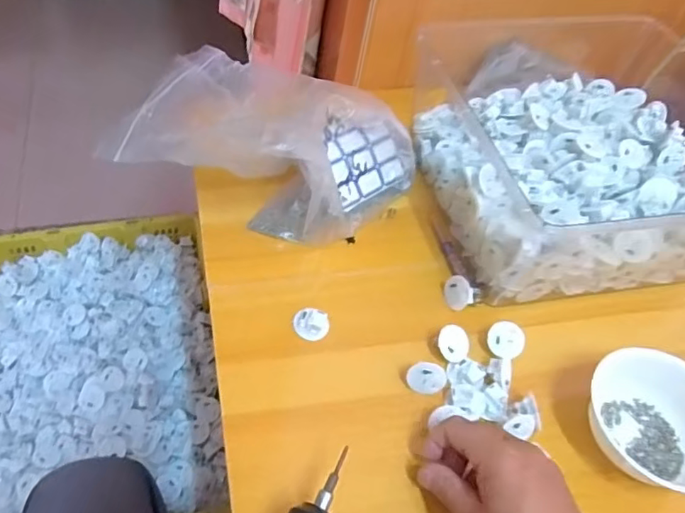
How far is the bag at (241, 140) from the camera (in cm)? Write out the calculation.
Endpoints: (158, 81), (398, 197)
Physical span ≈ 27.8 cm
Apparent span = √((398 - 158)² + (197 - 81)²) = 267 px
Focal length ≈ 550 px
Depth = focal length · physical span / apparent span = 550 · 27.8 / 267 = 57.3 cm
